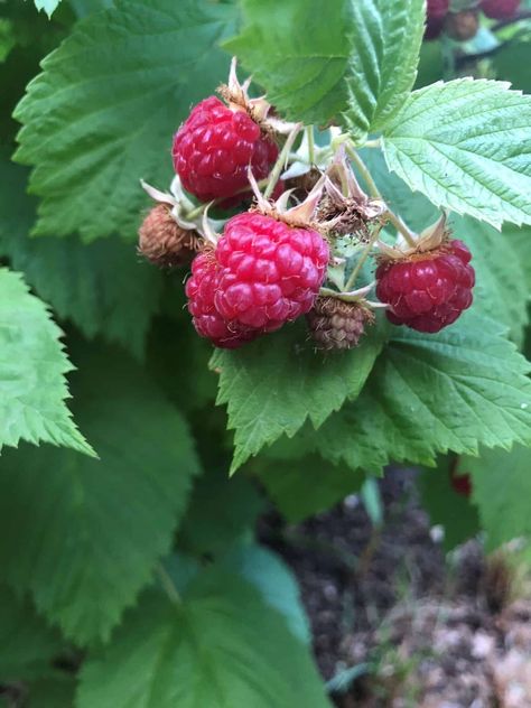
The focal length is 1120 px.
- Report the depth value at the serrated leaf seen at (287, 387).
- 0.212 meters
- Depth estimate for the raspberry cluster seen at (290, 235), please.
- 0.190 meters
- I'm wondering how far the serrated leaf seen at (287, 387) is from the raspberry cluster seen at (290, 235).
- 0.034 meters
